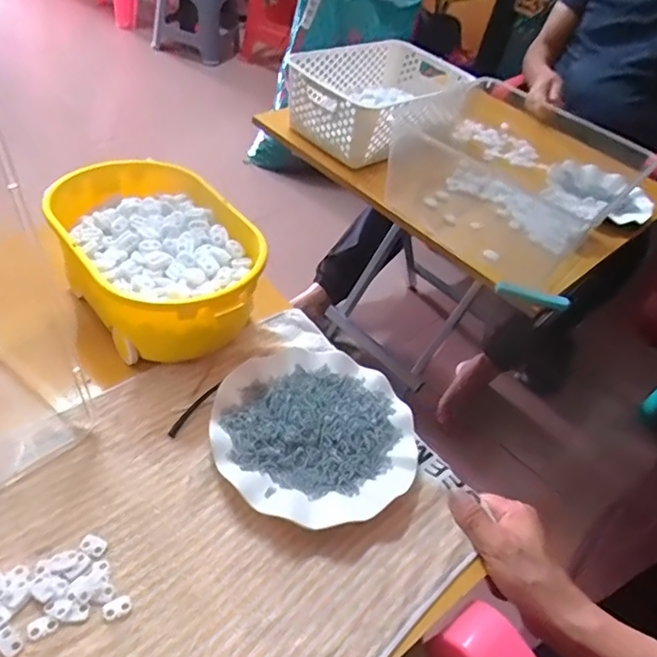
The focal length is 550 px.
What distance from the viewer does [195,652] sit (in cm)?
38.0

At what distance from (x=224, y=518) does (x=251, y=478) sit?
3.7 centimetres

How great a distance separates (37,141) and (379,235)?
156.5 cm

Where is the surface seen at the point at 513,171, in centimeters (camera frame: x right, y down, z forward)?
(32.8, -27.9, 97.1)

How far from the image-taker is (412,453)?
50.9 centimetres

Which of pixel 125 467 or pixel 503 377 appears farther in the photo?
pixel 503 377

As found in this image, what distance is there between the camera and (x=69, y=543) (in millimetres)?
411

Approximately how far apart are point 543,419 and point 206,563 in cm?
104.0

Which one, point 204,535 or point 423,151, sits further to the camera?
point 423,151

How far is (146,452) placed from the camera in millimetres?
475

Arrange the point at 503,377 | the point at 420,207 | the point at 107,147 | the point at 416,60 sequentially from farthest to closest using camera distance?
1. the point at 107,147
2. the point at 503,377
3. the point at 416,60
4. the point at 420,207

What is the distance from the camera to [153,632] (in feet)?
1.258

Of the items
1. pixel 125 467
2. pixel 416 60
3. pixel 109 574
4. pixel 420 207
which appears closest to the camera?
pixel 109 574

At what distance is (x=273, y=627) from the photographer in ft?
1.311

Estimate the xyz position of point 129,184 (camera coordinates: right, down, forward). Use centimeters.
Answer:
(-22.2, -16.0, 61.1)

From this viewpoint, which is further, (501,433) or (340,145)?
(501,433)

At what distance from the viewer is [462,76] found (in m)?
1.007

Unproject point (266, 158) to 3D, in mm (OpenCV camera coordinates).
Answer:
(-205, -558, 1803)

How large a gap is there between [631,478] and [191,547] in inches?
45.07

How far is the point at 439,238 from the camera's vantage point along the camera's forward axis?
0.848 metres

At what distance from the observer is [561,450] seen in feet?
4.185

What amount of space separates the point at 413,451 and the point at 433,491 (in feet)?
0.131

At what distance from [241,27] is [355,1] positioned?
1.222 m
